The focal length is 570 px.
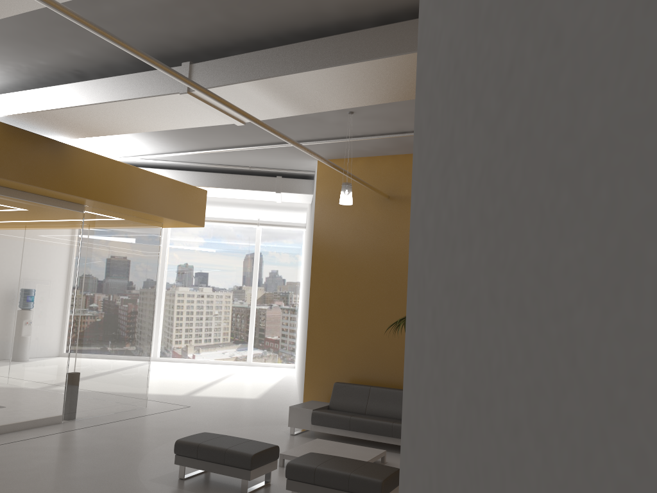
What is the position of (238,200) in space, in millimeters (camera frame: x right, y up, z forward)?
(-2297, 1169, 14500)

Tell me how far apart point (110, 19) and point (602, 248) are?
5.66 m

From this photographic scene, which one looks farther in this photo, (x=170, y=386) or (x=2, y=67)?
(x=170, y=386)

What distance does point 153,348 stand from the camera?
56.9 ft

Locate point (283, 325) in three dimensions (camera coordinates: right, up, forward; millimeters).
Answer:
(-1387, -2465, 17697)

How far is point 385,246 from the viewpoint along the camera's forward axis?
931 centimetres

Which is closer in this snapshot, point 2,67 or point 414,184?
point 414,184

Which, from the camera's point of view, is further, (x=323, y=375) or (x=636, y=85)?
(x=323, y=375)

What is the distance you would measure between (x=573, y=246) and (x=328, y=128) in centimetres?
770

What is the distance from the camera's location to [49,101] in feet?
21.9

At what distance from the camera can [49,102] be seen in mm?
6685

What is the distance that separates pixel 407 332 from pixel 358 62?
3.71m

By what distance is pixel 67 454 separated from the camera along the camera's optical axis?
6813mm

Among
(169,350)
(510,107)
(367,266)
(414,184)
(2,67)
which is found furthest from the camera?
(169,350)

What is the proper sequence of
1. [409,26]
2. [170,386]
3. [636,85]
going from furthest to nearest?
[170,386]
[409,26]
[636,85]

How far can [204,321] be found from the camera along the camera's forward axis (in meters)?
17.5

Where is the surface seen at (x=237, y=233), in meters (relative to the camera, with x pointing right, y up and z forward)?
(-2.87, 0.39, 17.89)

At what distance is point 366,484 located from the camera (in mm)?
5155

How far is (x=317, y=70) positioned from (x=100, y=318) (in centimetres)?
596

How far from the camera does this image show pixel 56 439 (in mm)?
7494

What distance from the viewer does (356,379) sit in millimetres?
9247

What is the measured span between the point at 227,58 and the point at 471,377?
5094 millimetres

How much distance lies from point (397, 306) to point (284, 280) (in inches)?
358
